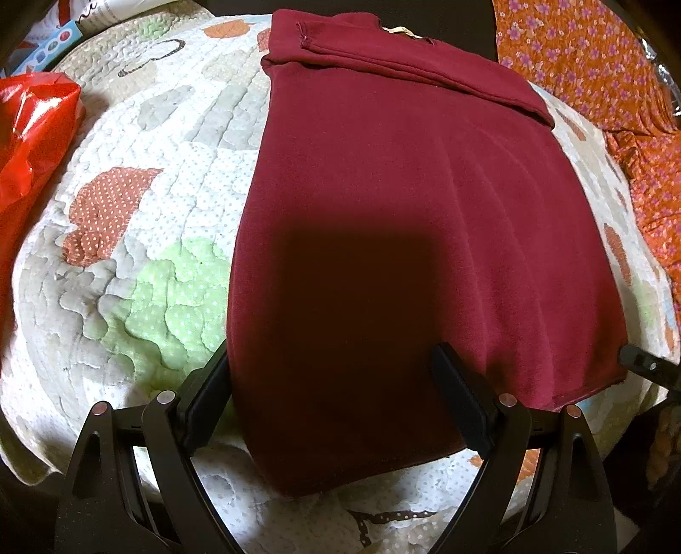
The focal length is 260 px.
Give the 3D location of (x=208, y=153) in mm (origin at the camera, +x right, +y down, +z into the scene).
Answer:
(-91, -90, 157)

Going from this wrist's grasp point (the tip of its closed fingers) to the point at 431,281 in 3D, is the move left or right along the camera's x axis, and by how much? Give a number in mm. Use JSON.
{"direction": "right", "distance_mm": 44}

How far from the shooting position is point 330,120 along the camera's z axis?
15.9cm

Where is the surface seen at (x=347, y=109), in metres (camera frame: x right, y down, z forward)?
(0.008, -0.128, 0.168)

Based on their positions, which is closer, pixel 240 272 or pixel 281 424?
pixel 281 424

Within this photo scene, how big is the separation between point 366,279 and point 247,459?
94 millimetres

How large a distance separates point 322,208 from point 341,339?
0.063 metres

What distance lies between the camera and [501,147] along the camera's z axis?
18.2cm

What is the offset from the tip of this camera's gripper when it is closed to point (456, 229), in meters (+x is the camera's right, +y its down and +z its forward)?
(0.066, -0.063, 0.002)

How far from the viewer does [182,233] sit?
13.1 cm

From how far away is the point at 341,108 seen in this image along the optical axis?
0.552 feet

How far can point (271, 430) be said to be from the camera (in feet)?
0.278

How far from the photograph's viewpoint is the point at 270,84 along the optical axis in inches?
7.24

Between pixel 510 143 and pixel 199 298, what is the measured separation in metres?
0.286

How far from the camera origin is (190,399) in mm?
65

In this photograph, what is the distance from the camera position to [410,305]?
0.363 feet

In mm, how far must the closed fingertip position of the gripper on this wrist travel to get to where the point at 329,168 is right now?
97

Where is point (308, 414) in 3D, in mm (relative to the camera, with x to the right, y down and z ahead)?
(-10, 50, 89)

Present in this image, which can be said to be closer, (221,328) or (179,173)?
(221,328)

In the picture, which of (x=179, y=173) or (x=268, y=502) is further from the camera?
(x=179, y=173)

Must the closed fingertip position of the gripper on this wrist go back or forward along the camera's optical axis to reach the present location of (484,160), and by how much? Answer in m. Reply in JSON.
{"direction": "forward", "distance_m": 0.039}

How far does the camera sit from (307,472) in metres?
0.080

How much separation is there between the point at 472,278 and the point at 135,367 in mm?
167

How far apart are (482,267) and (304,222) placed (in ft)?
0.313

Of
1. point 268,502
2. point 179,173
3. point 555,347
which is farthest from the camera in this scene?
point 179,173

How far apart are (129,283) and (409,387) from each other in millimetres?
151

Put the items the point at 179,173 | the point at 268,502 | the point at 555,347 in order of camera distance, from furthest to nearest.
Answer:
the point at 179,173
the point at 555,347
the point at 268,502
